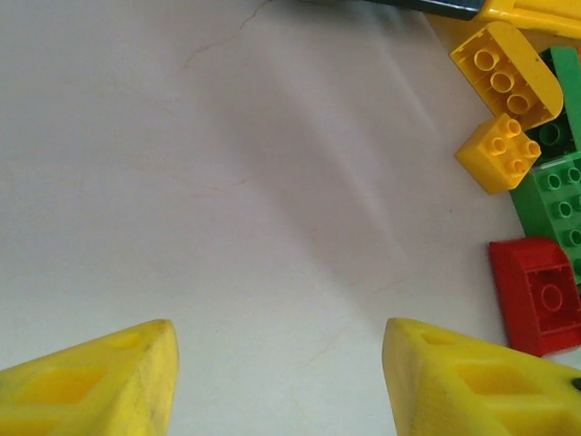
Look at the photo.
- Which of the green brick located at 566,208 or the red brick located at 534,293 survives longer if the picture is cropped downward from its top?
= the red brick
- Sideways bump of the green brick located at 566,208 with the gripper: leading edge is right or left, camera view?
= right
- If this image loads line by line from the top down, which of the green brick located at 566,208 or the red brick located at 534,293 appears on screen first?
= the green brick
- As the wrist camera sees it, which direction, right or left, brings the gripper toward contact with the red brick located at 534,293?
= right
